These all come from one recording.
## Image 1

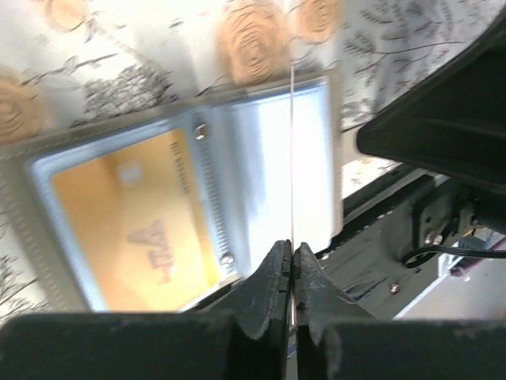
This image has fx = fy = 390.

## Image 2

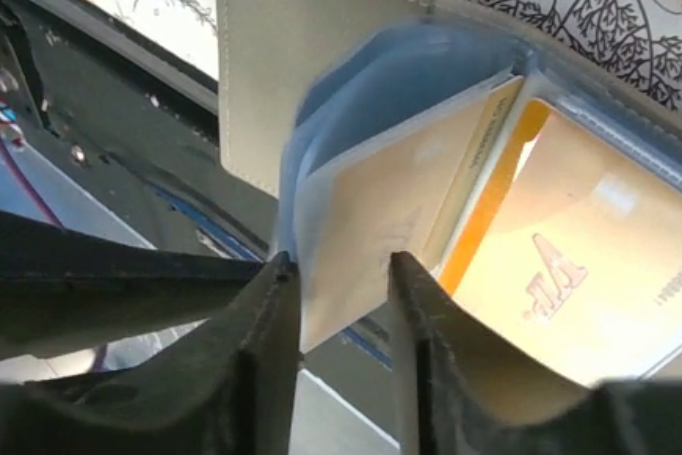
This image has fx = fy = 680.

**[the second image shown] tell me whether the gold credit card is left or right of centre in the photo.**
Right

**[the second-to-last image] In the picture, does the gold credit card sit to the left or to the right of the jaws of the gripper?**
Left

